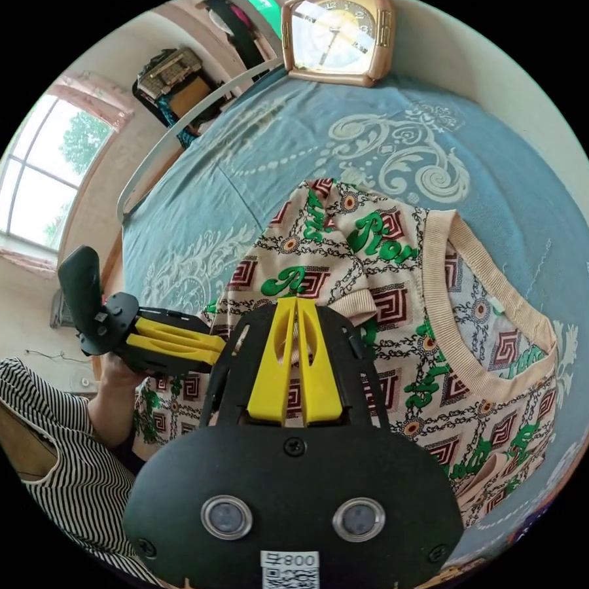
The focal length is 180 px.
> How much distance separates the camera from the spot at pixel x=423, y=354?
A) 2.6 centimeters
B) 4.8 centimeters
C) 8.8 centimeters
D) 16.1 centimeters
D
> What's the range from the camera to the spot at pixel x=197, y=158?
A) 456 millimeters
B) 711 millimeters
A
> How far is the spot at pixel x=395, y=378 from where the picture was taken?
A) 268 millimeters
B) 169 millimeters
B
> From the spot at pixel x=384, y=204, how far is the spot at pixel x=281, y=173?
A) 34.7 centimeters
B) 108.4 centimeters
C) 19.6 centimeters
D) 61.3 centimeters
C
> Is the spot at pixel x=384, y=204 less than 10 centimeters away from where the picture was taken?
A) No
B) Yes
A
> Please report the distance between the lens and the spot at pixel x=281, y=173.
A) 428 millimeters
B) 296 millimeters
B
